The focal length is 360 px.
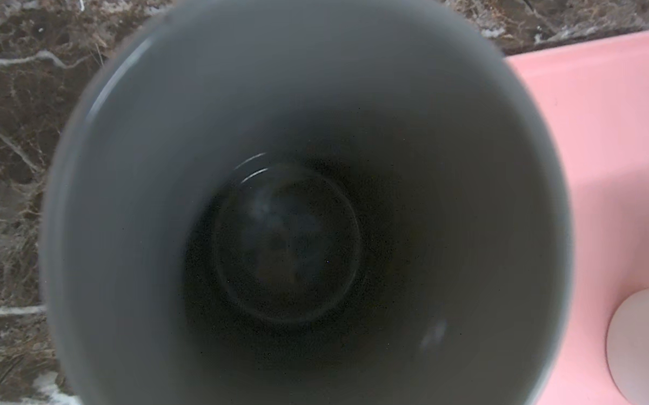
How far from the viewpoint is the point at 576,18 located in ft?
0.827

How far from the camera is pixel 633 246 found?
233 millimetres

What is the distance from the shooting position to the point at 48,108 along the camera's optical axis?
0.179 meters

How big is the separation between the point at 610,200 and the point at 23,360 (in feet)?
1.095

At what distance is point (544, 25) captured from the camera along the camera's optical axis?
24.6cm

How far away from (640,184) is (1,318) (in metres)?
0.364

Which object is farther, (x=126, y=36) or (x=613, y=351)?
(x=613, y=351)

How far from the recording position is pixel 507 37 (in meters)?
0.240

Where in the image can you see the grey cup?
(304, 250)

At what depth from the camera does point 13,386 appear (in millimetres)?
158

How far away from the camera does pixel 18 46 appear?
0.181 meters

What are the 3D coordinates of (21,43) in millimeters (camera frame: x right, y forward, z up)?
(-155, 181, 76)

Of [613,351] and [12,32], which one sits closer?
[12,32]

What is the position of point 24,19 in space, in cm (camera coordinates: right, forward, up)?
(-15.5, 18.3, 8.8)

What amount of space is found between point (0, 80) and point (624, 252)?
359mm

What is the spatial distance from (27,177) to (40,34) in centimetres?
7.0

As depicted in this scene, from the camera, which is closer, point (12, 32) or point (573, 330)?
point (12, 32)

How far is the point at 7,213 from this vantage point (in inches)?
6.64
